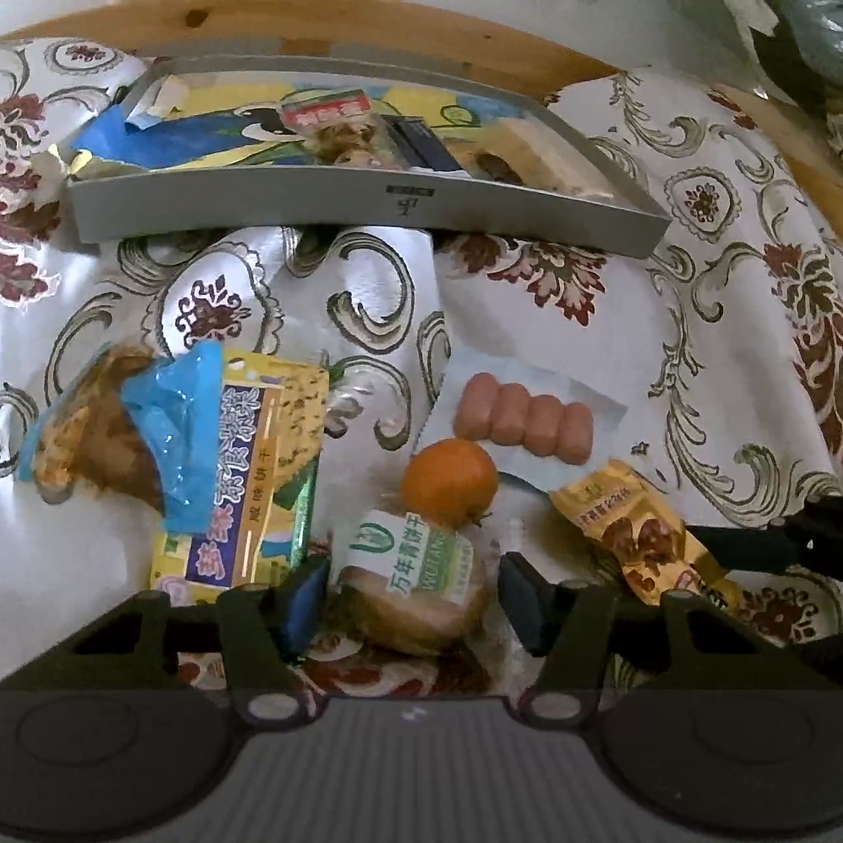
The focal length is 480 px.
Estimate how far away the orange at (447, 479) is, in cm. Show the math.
Actual span ≈ 3.3 cm
Endpoints: (410, 461), (491, 502)
Apparent span = √((491 − 410)² + (502 − 461)²) = 91 px
Depth = focal length × actual span / apparent span = 480 × 3.3 / 91 = 17.4 cm
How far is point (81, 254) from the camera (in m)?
0.19
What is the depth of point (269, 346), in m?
0.18
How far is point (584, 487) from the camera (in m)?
0.20
